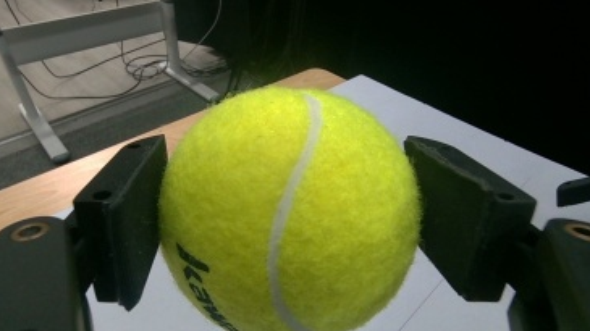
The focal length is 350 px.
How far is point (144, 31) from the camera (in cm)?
178.2
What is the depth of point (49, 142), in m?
1.484
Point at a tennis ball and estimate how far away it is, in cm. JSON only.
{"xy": [291, 210], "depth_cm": 7.3}
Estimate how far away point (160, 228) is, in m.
0.096
